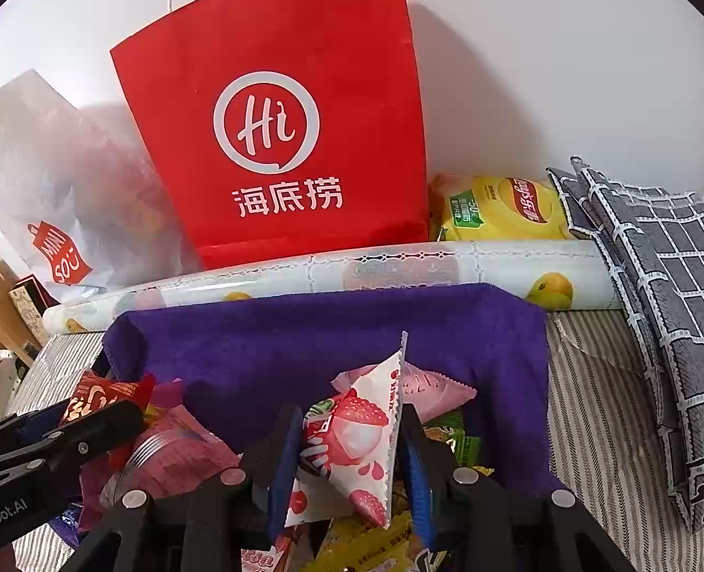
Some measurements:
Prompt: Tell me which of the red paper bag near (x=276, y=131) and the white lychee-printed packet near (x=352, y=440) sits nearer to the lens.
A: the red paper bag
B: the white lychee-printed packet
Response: B: the white lychee-printed packet

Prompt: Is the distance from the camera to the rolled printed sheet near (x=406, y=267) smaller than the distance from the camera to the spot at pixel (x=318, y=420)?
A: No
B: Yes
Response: A: No

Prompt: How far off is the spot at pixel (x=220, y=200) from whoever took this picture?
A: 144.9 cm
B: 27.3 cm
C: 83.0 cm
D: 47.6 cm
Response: B: 27.3 cm

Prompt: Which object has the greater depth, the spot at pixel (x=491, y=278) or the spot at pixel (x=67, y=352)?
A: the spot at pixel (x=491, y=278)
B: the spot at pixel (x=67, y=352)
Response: B: the spot at pixel (x=67, y=352)

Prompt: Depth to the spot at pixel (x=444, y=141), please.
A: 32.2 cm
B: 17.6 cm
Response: A: 32.2 cm

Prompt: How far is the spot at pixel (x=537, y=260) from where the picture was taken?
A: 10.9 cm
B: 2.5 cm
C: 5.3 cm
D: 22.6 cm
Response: D: 22.6 cm

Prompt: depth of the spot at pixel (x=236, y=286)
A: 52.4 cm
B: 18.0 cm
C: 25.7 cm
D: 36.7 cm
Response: C: 25.7 cm

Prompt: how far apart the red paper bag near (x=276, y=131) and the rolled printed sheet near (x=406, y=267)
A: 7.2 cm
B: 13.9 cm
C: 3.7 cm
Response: B: 13.9 cm

